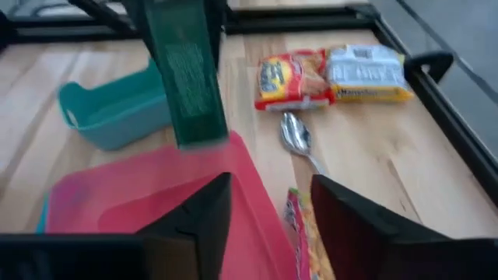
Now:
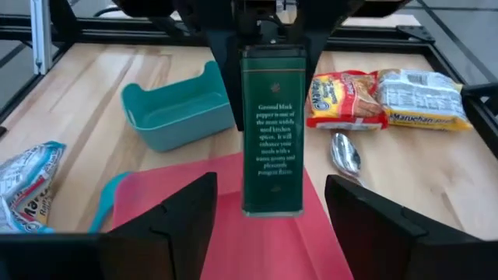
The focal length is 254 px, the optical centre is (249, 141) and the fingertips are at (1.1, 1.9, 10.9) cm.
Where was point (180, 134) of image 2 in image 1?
[125, 131]
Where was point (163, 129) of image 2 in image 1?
[106, 126]
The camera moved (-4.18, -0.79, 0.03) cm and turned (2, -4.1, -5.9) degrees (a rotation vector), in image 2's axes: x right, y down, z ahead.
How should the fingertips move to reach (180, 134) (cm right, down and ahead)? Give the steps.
In image 1: (125, 131)
Lens distortion: small
With the camera's turn undone = (125, 131) rotated by (-2, 4.1, 5.9) degrees = (148, 129)
Shift in x = 148 − 180 = -32 px
Pixels from centre = 148 − 249 = -101 px
Depth = (focal length × move right − pixels from centre × move ahead) / shift = (254 × (-4.18) − (-101) × 0.03) / (-32) = (-1061.72 − (-3.03)) / (-32) = -1058.69 / (-32) = 33.1 cm
Right of the camera = (x − centre x) × depth / focal length = (180 − 249) × 33.1 / 254 = -9.0 cm
Down from the camera = (y − centre y) × depth / focal length = (134 − 141) × 33.1 / 254 = -0.9 cm
From the fingertips = (right, down, depth) − fingertips = (-9.0, -0.9, 33.1) − (1.1, 1.9, 10.9) = (-10.1, -2.8, 22.2) cm
Would closing now pinch that exact spot? no
